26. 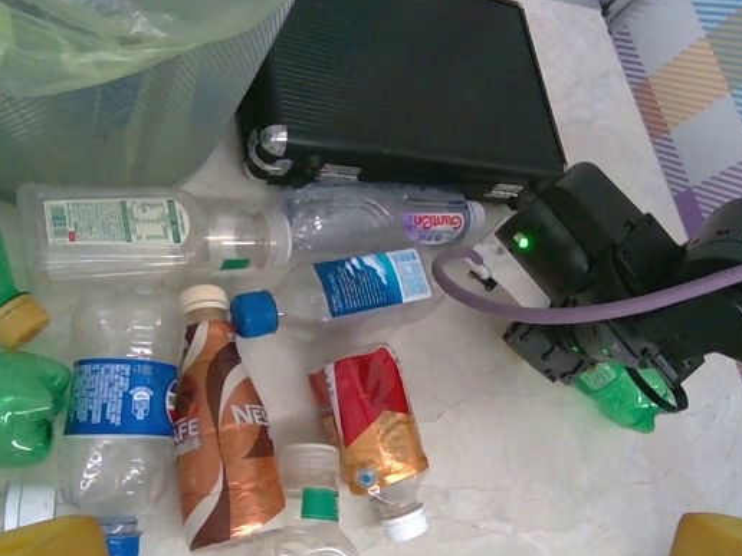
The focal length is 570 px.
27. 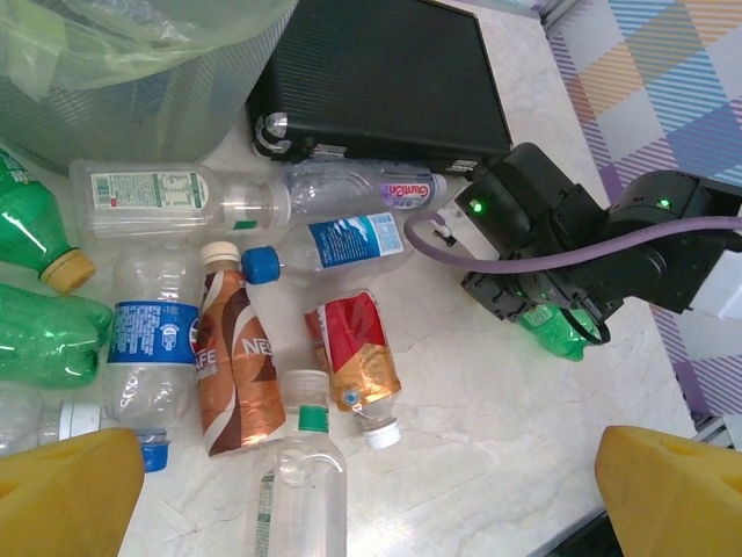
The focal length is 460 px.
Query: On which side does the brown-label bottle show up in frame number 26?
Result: left
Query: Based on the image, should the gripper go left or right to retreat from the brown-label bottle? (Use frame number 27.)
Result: right
